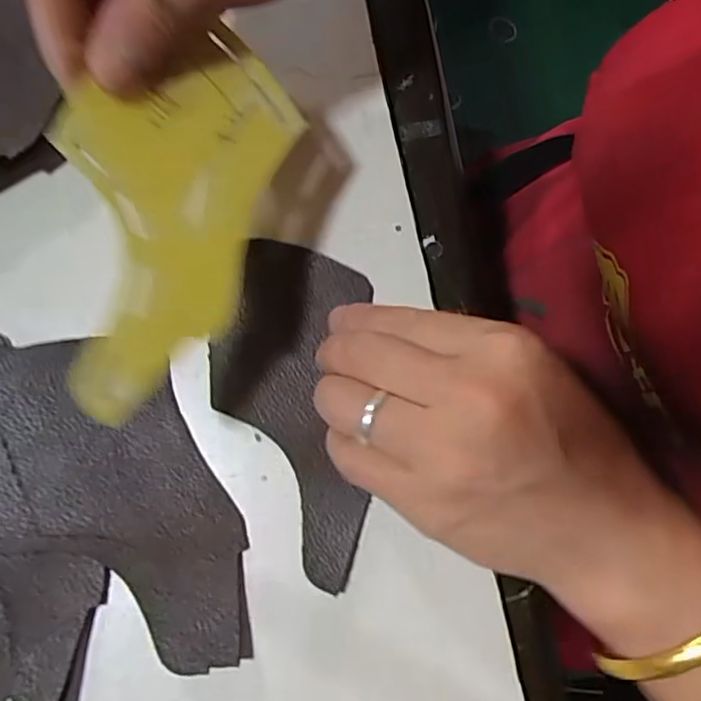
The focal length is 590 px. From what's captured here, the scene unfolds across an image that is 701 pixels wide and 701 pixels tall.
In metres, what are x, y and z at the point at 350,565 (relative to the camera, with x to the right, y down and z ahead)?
(0.000, 0.089, 0.242)

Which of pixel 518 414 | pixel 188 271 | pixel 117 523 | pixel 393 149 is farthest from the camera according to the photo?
pixel 393 149

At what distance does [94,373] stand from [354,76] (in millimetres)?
189

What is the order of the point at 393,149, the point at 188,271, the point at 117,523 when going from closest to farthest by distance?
the point at 188,271, the point at 117,523, the point at 393,149

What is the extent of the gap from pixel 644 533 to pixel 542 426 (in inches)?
1.98

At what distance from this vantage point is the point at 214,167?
0.215m

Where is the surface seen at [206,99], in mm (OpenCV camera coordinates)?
(-53, -92, 216)

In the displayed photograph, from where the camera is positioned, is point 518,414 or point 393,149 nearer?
point 518,414

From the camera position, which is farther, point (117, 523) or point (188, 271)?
point (117, 523)

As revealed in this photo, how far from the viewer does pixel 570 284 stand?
1.063ft

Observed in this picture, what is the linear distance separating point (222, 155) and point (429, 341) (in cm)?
10.2

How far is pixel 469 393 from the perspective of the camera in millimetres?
188

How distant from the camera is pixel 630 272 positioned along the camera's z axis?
204mm

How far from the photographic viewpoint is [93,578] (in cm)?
23.7

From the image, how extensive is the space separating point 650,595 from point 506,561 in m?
0.046

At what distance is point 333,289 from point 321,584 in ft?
0.409

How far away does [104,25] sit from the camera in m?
0.193

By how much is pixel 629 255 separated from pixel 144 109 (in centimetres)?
17.6

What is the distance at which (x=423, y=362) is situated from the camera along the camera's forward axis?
0.199m

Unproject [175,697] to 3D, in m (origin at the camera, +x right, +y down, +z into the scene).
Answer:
(-0.070, 0.139, 0.235)

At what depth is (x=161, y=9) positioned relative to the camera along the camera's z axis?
0.190 m

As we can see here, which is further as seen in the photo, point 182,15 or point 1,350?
point 1,350

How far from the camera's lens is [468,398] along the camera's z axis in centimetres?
18.7
